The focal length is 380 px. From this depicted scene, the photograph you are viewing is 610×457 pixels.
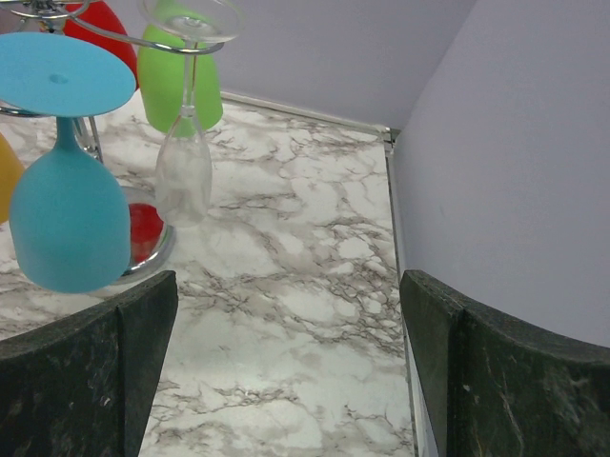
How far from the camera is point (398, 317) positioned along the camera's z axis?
0.553 meters

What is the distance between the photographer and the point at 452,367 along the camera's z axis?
100 mm

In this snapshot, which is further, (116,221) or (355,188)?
(355,188)

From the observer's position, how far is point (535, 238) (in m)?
0.391

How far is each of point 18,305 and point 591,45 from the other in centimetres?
67.9

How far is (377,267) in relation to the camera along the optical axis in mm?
590

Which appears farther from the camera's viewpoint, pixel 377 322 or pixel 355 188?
pixel 355 188

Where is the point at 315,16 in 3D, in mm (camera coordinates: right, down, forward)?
(13, -346, 602)

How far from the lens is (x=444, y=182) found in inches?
23.32

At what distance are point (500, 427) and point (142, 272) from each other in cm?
48.3

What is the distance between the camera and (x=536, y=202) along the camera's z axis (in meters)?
0.400

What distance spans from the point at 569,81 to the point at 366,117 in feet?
1.394

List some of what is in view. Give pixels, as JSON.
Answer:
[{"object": "clear glass", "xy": [183, 176]}]

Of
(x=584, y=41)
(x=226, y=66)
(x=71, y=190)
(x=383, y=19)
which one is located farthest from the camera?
(x=226, y=66)

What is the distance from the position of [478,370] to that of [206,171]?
303 millimetres

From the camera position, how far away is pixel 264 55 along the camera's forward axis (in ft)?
2.171

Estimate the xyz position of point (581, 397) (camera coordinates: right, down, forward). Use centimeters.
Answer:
(4.1, 2.5, 5.5)

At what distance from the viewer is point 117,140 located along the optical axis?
0.596 m
